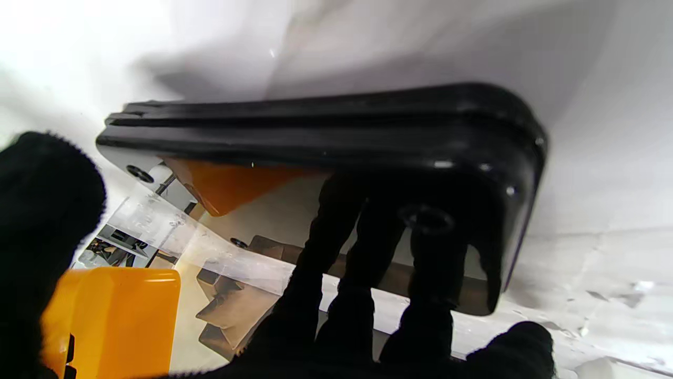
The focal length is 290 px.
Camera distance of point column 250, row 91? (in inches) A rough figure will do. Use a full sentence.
Point column 250, row 91 appears at a camera distance of 4 in.
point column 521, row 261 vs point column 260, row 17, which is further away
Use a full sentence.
Of point column 521, row 261 and point column 260, row 17, the camera is farther from point column 521, row 261.
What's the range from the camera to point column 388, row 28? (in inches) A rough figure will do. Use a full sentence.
The distance from the camera to point column 388, row 28 is 2 in.
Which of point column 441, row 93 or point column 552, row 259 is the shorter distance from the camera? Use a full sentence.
Between point column 441, row 93 and point column 552, row 259, the one closer to the camera is point column 441, row 93.
